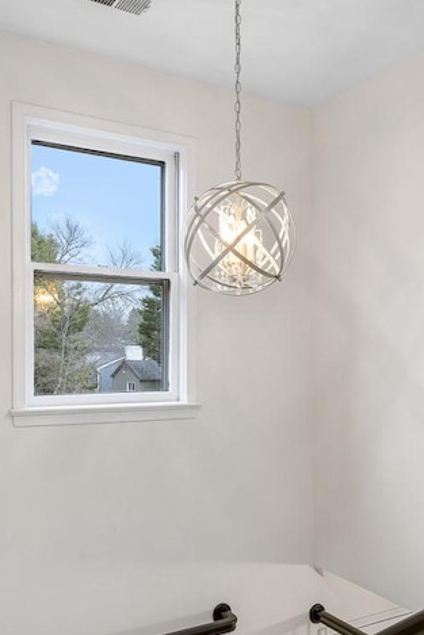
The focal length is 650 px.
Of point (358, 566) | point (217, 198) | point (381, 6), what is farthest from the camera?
point (358, 566)

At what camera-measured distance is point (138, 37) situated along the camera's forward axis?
117 inches

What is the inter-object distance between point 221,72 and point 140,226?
823 millimetres

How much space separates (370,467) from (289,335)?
84 centimetres

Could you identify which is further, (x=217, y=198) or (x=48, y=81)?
(x=48, y=81)

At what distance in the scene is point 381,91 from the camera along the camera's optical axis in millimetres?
3295

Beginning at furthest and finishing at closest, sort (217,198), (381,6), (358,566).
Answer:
1. (358,566)
2. (381,6)
3. (217,198)

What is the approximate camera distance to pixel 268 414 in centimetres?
348

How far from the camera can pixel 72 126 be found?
10.00 ft

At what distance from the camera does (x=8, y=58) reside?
2.92 meters

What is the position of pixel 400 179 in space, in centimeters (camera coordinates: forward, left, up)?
(314, -88, 63)

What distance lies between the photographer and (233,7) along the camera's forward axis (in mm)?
2744

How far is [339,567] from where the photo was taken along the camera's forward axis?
338cm

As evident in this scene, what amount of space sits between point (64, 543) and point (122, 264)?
134 centimetres

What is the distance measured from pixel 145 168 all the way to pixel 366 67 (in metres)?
1.15

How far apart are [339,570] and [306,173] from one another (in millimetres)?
2182

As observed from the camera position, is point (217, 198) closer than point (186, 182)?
Yes

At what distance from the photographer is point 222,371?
334cm

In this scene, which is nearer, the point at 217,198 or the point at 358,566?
the point at 217,198

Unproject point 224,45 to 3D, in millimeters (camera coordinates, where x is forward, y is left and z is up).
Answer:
(3037, -55, 1168)

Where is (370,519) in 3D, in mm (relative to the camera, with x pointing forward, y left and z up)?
(3201, -809, -1035)

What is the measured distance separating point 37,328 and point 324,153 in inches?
71.1

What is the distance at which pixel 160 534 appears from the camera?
308 centimetres
